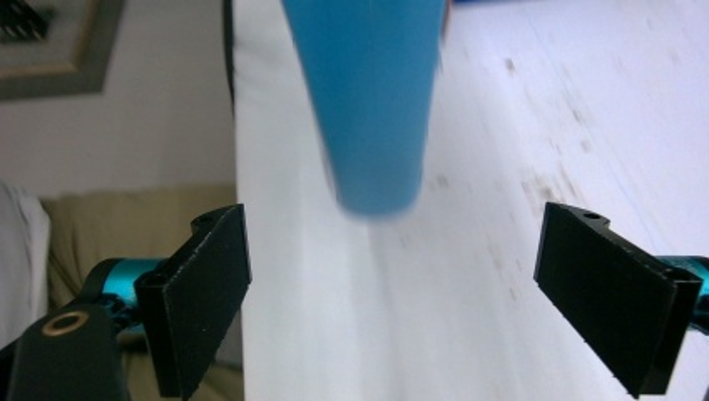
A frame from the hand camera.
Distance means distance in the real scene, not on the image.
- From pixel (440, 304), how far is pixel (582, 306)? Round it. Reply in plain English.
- About 7in, straight-line.
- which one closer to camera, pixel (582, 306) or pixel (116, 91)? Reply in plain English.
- Pixel (582, 306), I think.
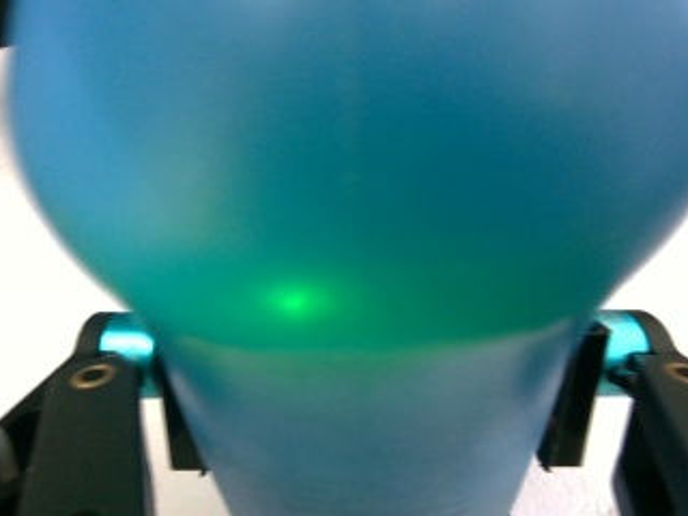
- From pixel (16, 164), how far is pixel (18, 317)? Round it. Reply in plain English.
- About 6in, straight-line.
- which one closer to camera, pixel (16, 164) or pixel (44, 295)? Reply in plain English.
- Pixel (44, 295), I think.
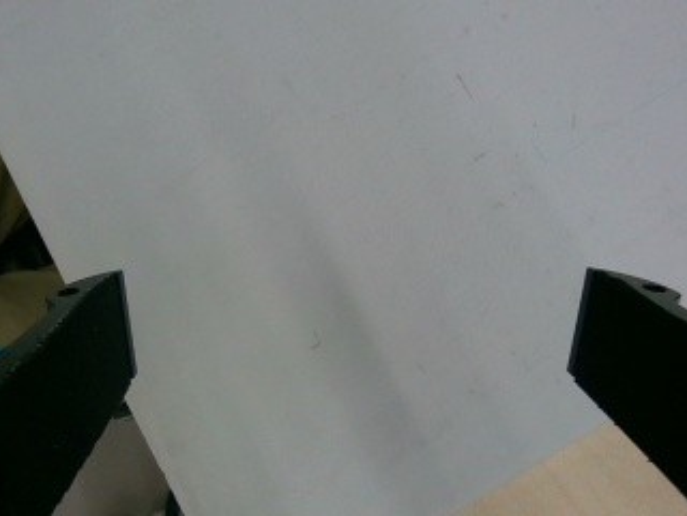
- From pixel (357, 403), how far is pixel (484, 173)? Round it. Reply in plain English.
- About 5in, straight-line.
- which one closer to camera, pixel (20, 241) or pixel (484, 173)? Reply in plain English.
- Pixel (484, 173), I think.
